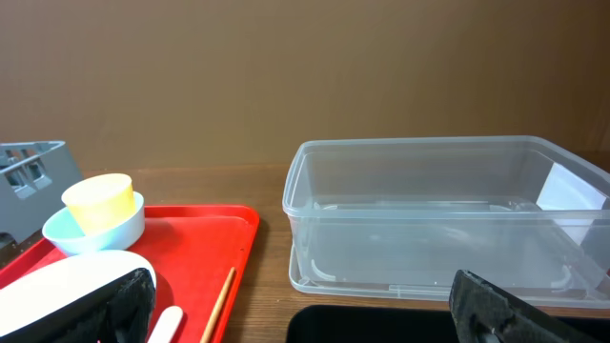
Question: Distance of the yellow cup at (98,200) from the gripper fingertips?
(A) 6.3 in
(B) 9.4 in
(C) 14.1 in
Answer: C

Question: Distance of the wooden stick at (216,310) from the gripper fingertips?
(A) 6.8 in
(B) 10.0 in
Answer: B

Question: Distance of the bowl at (62,232) from the gripper fingertips?
(A) 16.7 in
(B) 32.7 in
Answer: A

